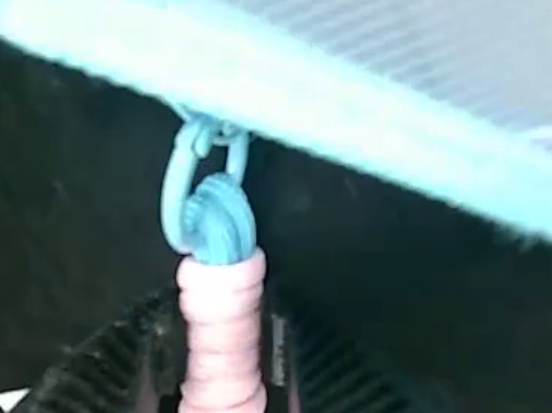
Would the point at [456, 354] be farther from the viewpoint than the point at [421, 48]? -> yes
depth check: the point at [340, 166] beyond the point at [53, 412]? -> yes
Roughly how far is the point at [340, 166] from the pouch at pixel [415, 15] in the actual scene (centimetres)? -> Straight line: 2.8 cm.
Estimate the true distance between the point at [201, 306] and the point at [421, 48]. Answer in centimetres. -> roughly 5.7 cm
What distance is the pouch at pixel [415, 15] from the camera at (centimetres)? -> 10.8 cm from the camera.
